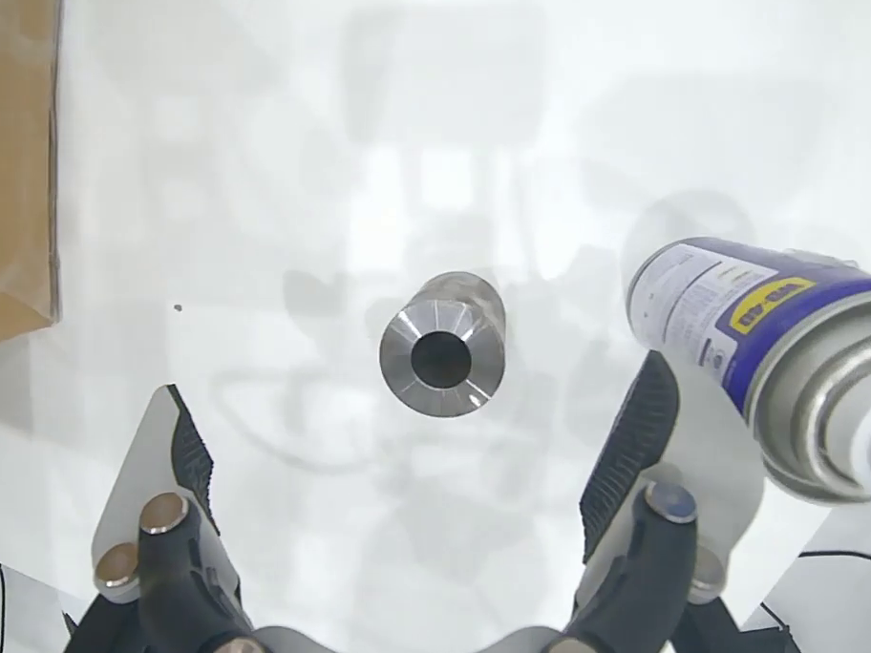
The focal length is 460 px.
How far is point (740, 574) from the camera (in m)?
0.201
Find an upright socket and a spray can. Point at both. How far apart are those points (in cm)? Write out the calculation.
Upright socket: at (443, 354), depth ≈ 14.2 cm
Spray can: at (786, 351), depth ≈ 8.3 cm
Gap in the image plane ≈ 6.2 cm
Depth gap = 14.2 - 8.3 = 5.9 cm
Total distance = √(gap in the image plane² + depth gap²) = √(6.2² + 5.9²) = 8.6 cm
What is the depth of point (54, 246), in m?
0.208
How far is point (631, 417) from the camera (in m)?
0.095
